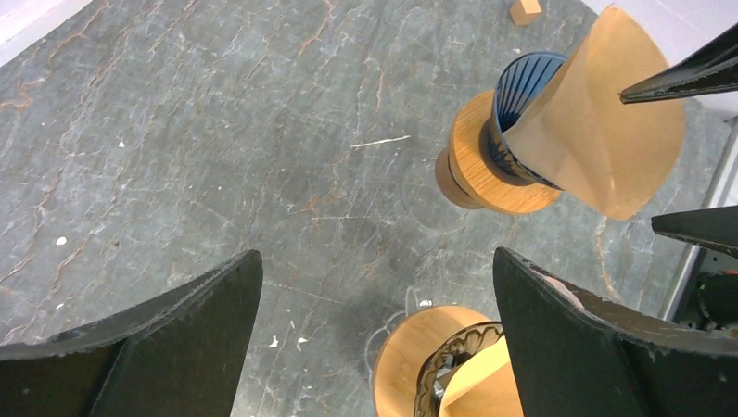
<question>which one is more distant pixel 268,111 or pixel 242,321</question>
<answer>pixel 268,111</answer>
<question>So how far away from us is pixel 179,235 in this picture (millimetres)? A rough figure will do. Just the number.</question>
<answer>373</answer>
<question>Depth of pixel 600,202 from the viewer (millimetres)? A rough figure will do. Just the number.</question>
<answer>209</answer>
